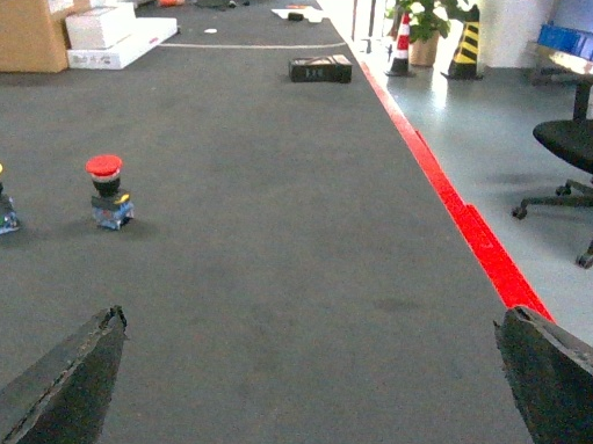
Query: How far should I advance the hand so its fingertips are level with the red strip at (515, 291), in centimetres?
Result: Approx. 28.1 centimetres.
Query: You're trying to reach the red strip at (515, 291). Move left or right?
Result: Right.
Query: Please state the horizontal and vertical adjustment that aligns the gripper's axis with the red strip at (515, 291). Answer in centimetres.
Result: Right: 23.0 centimetres, then down: 22.1 centimetres.
